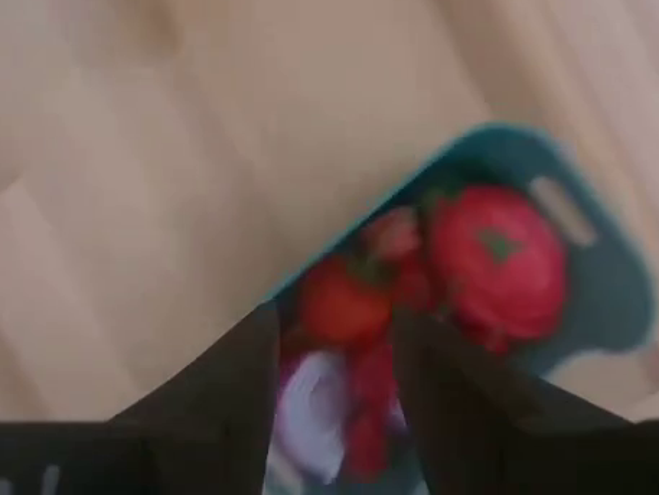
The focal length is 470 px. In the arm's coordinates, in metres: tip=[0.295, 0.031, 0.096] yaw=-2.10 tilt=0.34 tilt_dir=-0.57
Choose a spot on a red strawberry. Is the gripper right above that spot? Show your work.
Red strawberry: at (346, 306)
Spot straight below the gripper: (323, 283)
Gap right in the picture ≈ 0.008 m
Gap up in the picture ≈ -0.008 m
Picture right, in the arm's axes = (cos(yaw), sin(yaw)) = (cos(-2.10), sin(-2.10)) = (-0.505, -0.863)
Picture up, in the arm's axes = (-sin(yaw), cos(yaw)) = (0.863, -0.505)
Move = gap right × picture right + gap up × picture up = 0.008 × (-0.505, -0.863) + (-0.008) × (0.863, -0.505) = (-0.011, -0.003) m
New position = tip + move = (0.295, 0.031) + (-0.011, -0.003) = (0.284, 0.028) m
Distance to move = √((-0.011)² + (-0.003)²) = 0.011 m
Lined up (within 0.02 m)? 0.011 < 0.02, so yes
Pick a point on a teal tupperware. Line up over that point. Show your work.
Teal tupperware: at (506, 155)
Spot straight below the gripper: (323, 283)
Gap right in the picture ≈ 0.068 m
Gap up in the picture ≈ 0.049 m
Picture right, in the arm's axes = (cos(yaw), sin(yaw)) = (cos(-2.10), sin(-2.10)) = (-0.505, -0.863)
Picture up, in the arm's axes = (-sin(yaw), cos(yaw)) = (0.863, -0.505)
Move = gap right × picture right + gap up × picture up = 0.068 × (-0.505, -0.863) + 0.049 × (0.863, -0.505) = (0.008, -0.083) m
New position = tip + move = (0.295, 0.031) + (0.008, -0.083) = (0.303, -0.052) m
Distance to move = √(0.008² + (-0.083)²) = 0.083 m
Lined up before moving (within 0.02 m)? 0.083 ≥ 0.02, so no
